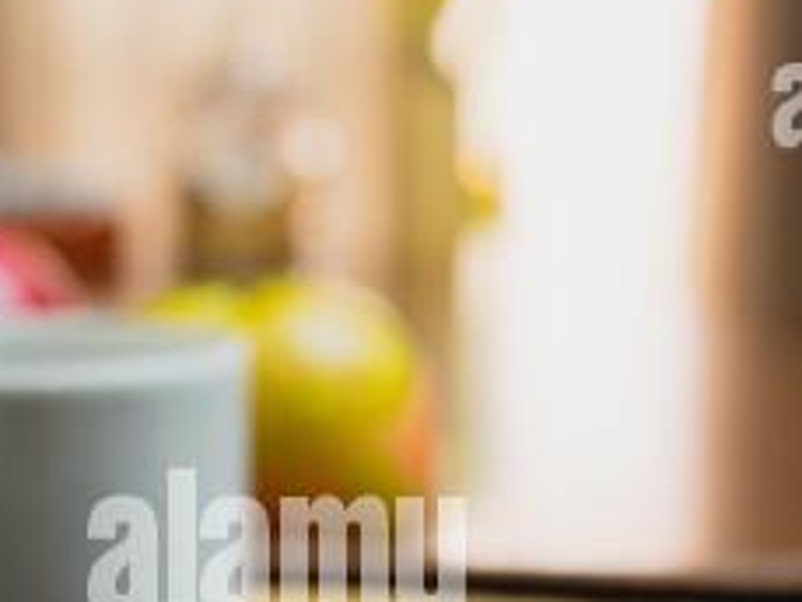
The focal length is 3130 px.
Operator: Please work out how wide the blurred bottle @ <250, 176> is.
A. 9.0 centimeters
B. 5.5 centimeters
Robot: B
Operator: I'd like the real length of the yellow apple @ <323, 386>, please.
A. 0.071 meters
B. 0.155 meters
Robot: A
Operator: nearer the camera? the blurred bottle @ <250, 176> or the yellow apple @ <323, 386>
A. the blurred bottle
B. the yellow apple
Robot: B
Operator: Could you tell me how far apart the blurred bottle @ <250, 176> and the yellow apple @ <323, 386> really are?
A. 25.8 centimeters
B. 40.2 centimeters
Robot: B
